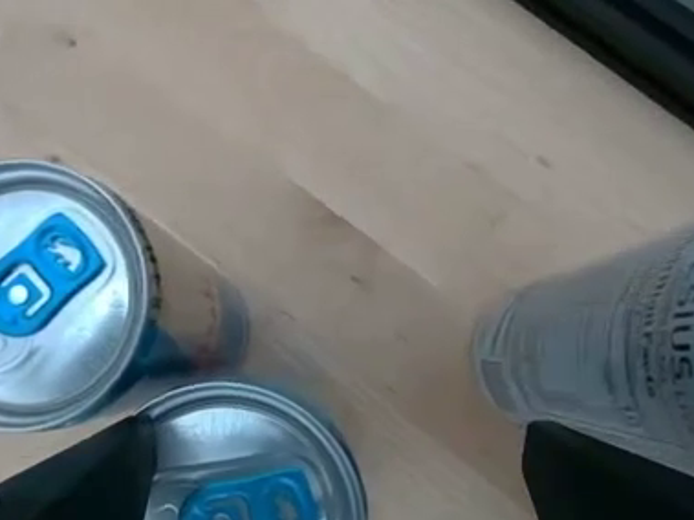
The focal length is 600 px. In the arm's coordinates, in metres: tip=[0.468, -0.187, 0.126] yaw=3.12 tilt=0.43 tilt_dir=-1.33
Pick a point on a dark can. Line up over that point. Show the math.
Dark can: pixel (682, 348)
Where the gripper would land: (341, 433)
Error right in the picture ≈ 0.054 m
Error up in the picture ≈ 0.015 m
Picture right, in the arm's axes = (cos(yaw), sin(yaw)) = (cos(3.12), sin(3.12)) = (-1.000, 0.022)
Picture up, in the arm's axes = (-sin(yaw), cos(yaw)) = (-0.022, -1.000)
Move = error right * picture right + error up * picture up = 0.054 * (-1.000, 0.022) + 0.015 * (-0.022, -1.000) = (-0.054, -0.014) m
Target = tip + move = (0.468, -0.187) + (-0.054, -0.014) = (0.414, -0.201) m
Distance to move = sqrt((-0.054)^2 + (-0.014)^2) = 0.056 m
Already lined up (within 0.02 m)? 0.056 >= 0.02, so no
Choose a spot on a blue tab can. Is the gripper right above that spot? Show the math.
Blue tab can: pixel (55, 308)
Where the gripper would land: (341, 433)
Error right in the picture ≈ -0.054 m
Error up in the picture ≈ 0.023 m
Picture right, in the arm's axes = (cos(yaw), sin(yaw)) = (cos(3.12), sin(3.12)) = (-1.000, 0.022)
Picture up, in the arm's axes = (-sin(yaw), cos(yaw)) = (-0.022, -1.000)
Move = error right * picture right + error up * picture up = -0.054 * (-1.000, 0.022) + 0.023 * (-0.022, -1.000) = (0.053, -0.024) m
Target = tip + move = (0.468, -0.187) + (0.053, -0.024) = (0.521, -0.211) m
Distance to move = sqrt(0.053^2 + (-0.024)^2) = 0.058 m
Lined up (within 0.02 m)? 0.058 >= 0.02, so no
